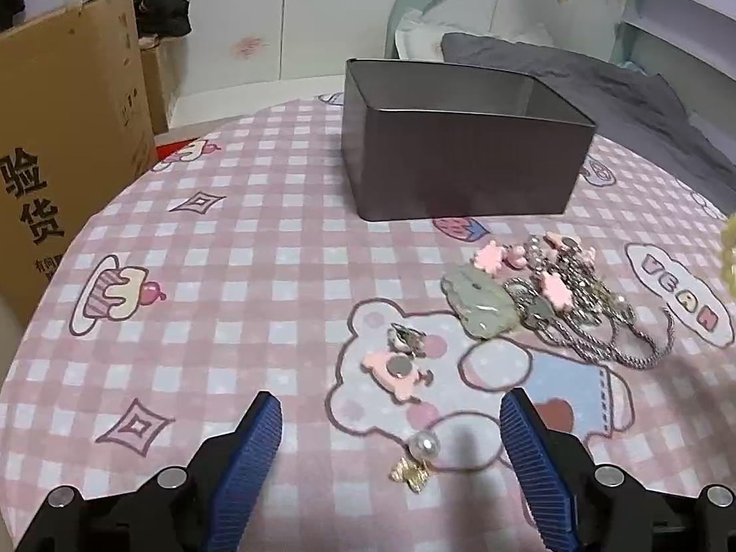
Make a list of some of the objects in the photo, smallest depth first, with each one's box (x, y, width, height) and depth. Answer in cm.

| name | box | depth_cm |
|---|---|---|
| pearl earring | [390, 431, 50, 63] | 13.5 |
| pink hair clip | [540, 272, 33, 40] | 19.4 |
| dark gray box | [342, 59, 253, 162] | 19.5 |
| silver chain necklace | [503, 236, 171, 134] | 20.0 |
| pink hair clip | [472, 240, 34, 37] | 20.7 |
| cardboard box | [141, 39, 37, 96] | 80.2 |
| white pillow | [396, 9, 158, 53] | 119.0 |

